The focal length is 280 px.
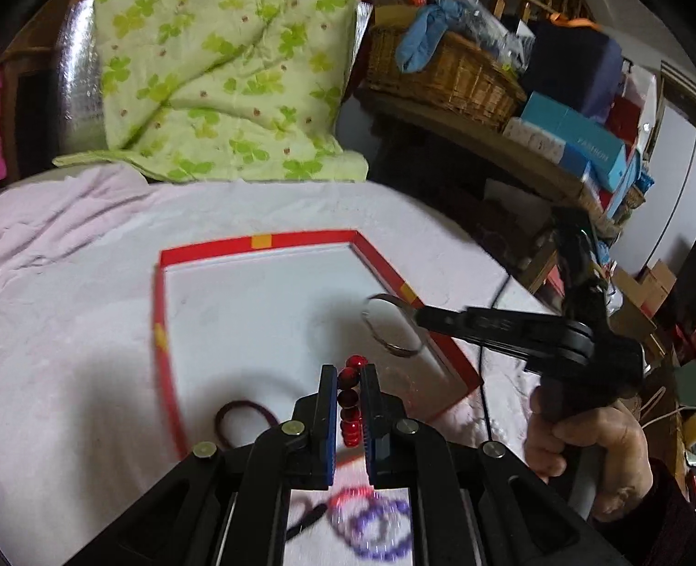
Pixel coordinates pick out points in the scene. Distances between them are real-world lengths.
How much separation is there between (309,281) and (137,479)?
0.270 metres

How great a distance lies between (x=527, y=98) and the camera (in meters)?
0.538

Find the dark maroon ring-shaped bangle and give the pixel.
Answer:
[243,422]

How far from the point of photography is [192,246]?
0.286 m

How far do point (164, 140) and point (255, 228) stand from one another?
451 mm

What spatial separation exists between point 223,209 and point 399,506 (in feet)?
1.528

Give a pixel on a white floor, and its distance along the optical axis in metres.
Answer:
[271, 316], 0.271 metres

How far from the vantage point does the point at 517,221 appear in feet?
2.435

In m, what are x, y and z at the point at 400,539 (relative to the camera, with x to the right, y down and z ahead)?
(0.041, 0.188, 0.141)

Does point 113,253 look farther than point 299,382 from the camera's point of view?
Yes

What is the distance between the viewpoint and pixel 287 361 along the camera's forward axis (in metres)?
0.237

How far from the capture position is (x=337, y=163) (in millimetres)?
659

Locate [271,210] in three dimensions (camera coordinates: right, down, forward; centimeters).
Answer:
(-12.9, -12.4, 45.4)

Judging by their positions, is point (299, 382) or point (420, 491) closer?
point (420, 491)

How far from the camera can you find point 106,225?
0.329m

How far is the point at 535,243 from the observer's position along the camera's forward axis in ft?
2.240

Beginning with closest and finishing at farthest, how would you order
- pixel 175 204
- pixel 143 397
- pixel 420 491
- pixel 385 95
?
pixel 420 491 < pixel 143 397 < pixel 175 204 < pixel 385 95

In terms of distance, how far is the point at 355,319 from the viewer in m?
0.297

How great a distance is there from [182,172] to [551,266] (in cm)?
91.7

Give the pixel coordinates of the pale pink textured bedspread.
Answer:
(68, 353)
